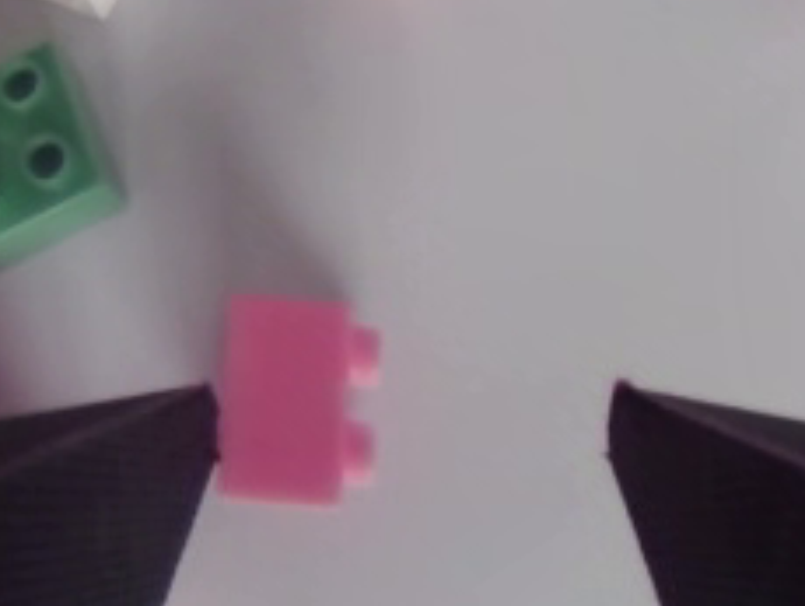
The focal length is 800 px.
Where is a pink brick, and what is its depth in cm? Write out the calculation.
Position in the image: (292, 394)
Endpoints: (290, 504), (304, 297)
Apparent size = sqrt((304 - 290)**2 + (504 - 297)**2) = 207 px
Real size ~ 3.1 cm
Depth = focal length * real size / apparent size = 800 * 3.1 / 207 = 12.0 cm
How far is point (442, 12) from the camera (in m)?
0.17
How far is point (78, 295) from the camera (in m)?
0.14
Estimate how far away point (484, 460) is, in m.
0.15
